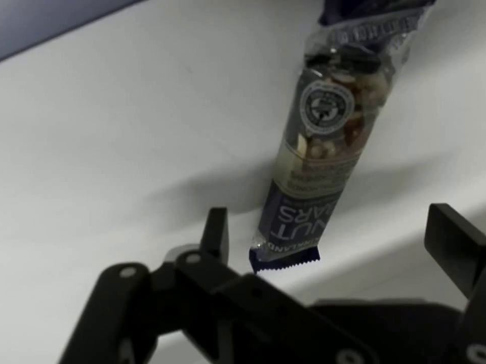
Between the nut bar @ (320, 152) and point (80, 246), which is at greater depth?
point (80, 246)
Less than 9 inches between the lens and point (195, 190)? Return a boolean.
true
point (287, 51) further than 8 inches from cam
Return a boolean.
false
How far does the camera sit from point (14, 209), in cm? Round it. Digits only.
14
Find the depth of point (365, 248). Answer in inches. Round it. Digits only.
11
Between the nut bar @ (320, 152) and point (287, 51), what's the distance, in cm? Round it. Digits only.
4
